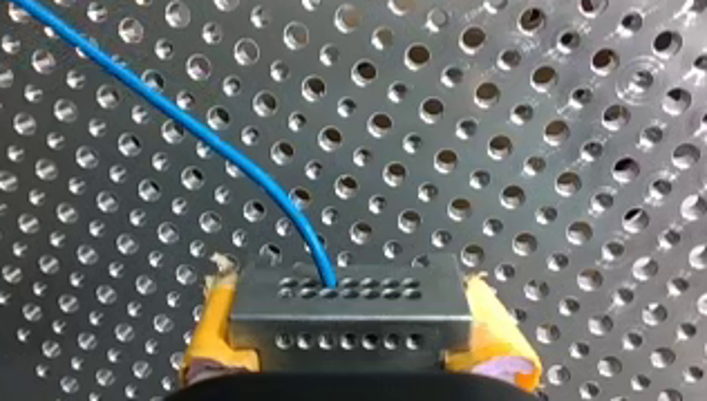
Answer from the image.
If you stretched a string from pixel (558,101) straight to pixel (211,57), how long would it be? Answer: 5.0 in
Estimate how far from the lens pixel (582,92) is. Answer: 9.5 in
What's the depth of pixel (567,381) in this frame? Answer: 11.0 in
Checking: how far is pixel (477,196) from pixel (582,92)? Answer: 2.0 in
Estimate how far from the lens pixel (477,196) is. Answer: 10.1 in
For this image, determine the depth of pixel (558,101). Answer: 9.5 in
